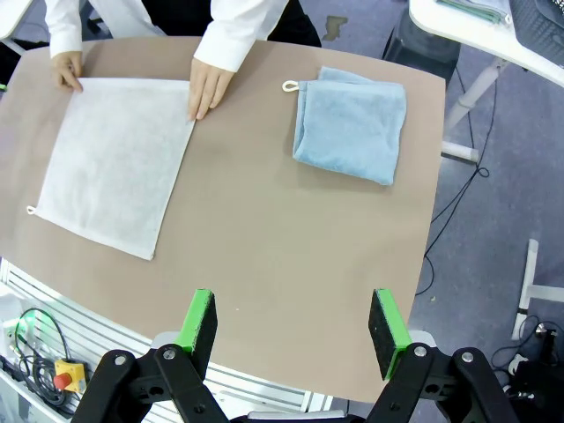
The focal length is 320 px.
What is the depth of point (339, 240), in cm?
49.8
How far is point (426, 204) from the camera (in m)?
0.489
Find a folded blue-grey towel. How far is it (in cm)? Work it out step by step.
Position in the image: (350, 124)
Endpoints: (296, 114), (400, 135)
Apparent size = √((400 − 296)² + (135 − 114)²) = 106 px
Actual size ≈ 17.6 cm
Distance = focal length × actual size / apparent size = 320 × 17.6 / 106 = 53.1 cm
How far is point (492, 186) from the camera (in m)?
1.322
